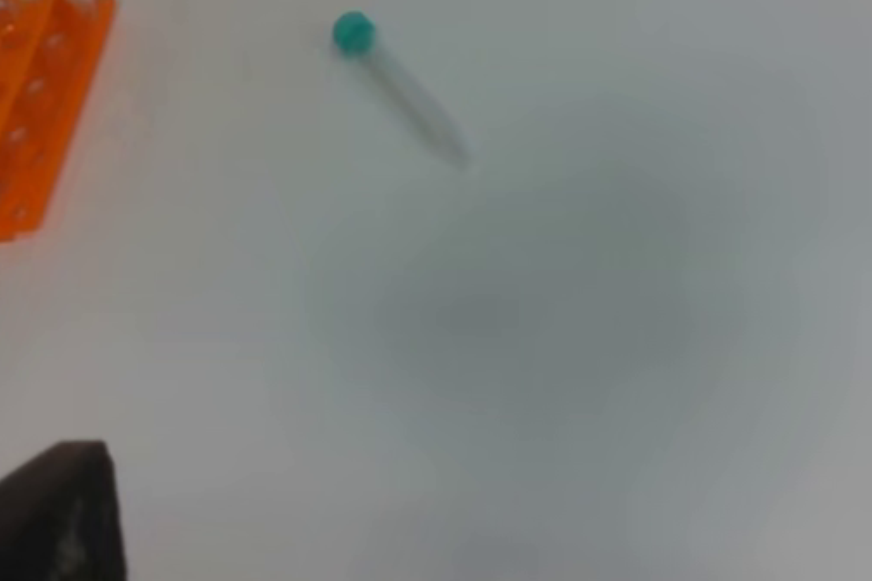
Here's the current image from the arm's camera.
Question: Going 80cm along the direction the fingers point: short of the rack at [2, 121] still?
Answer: No.

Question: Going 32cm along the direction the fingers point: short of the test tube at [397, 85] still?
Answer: Yes.

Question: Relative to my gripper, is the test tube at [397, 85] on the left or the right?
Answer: Left.

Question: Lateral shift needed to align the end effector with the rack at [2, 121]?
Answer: 21.2cm to the left.

